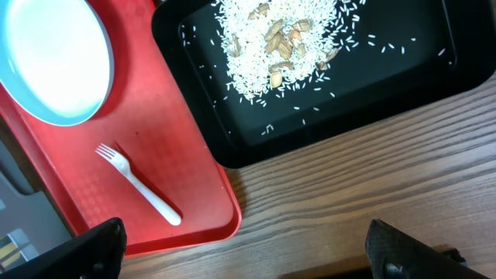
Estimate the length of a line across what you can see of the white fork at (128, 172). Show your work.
True size ≈ 16.0 cm
Endpoints: (100, 145), (180, 222)
Apparent size = sqrt((180 - 100)^2 + (222 - 145)^2) = 111 px
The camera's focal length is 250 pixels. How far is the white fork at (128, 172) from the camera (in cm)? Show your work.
Distance from the camera = focal length * true size / apparent size = 250 * 16.0 / 111 = 36.0 cm
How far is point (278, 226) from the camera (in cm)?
34.0
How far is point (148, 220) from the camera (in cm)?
38.8
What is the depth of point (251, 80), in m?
0.282
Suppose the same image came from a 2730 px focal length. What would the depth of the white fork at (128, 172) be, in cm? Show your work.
Distance from the camera = focal length * true size / apparent size = 2730 * 16.0 / 111 = 393.5 cm
